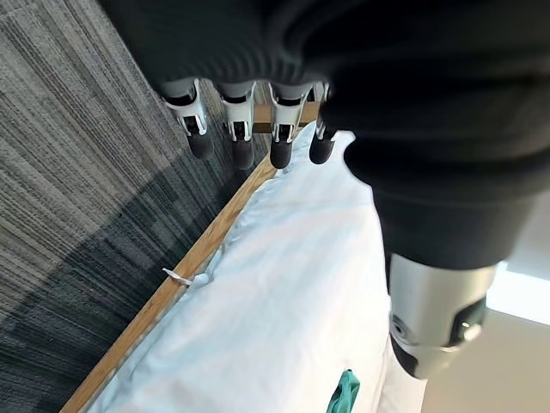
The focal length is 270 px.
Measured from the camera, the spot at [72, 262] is 59 centimetres away.
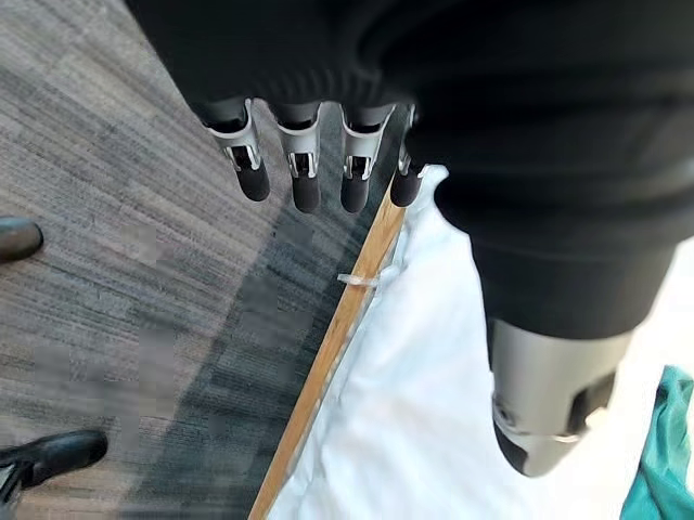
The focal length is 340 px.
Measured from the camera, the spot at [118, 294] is 55 centimetres away.
